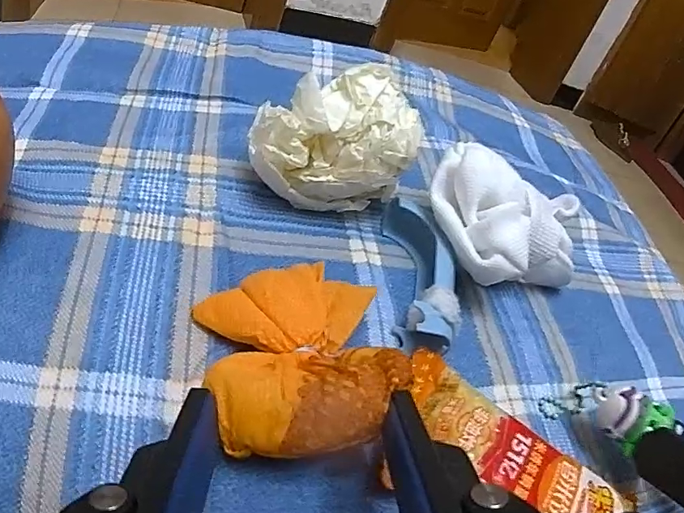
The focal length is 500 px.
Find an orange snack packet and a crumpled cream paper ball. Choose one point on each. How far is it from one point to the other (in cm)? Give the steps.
Orange snack packet: at (515, 453), depth ≈ 12.8 cm
Crumpled cream paper ball: at (333, 137), depth ≈ 17.7 cm
Difference across the image ≈ 11.3 cm
Depth difference = 17.7 - 12.8 = 4.9 cm
Straight-line distance = sqrt(difference across the image^2 + depth difference^2) = sqrt(11.3^2 + 4.9^2) = 12.3 cm
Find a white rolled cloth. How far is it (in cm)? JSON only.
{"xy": [499, 218], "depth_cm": 17.4}
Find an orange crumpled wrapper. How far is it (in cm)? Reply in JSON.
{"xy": [292, 380], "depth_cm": 12.6}
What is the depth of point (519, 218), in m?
0.173
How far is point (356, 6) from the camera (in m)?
1.591
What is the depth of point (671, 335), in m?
0.228
